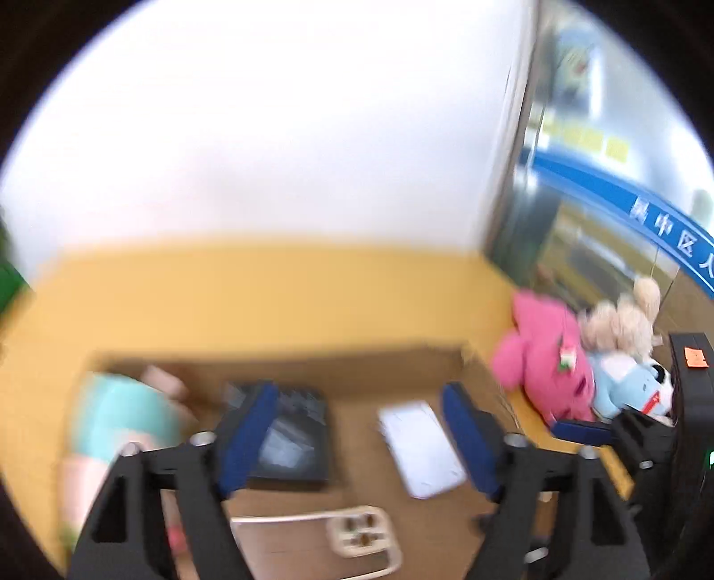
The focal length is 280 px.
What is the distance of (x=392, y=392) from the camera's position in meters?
0.32

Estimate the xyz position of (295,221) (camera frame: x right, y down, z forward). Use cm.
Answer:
(-15.2, -21.0, 62.7)

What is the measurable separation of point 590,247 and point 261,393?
77.4 cm

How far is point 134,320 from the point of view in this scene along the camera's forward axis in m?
0.36

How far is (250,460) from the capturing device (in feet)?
0.25

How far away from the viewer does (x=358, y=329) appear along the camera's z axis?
45.1cm

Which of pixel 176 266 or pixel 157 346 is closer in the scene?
pixel 157 346

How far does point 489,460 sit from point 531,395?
0.36 m

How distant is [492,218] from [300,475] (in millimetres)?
842

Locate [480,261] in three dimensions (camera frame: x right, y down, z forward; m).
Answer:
(0.406, -0.153, 0.835)

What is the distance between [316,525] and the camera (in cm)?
18.9

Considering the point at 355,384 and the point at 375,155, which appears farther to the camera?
the point at 375,155

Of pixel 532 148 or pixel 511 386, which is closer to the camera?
pixel 511 386

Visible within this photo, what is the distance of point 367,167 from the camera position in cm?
59.0

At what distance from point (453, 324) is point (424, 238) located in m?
0.33

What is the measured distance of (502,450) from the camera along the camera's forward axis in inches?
2.59

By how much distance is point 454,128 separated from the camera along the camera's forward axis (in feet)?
1.85
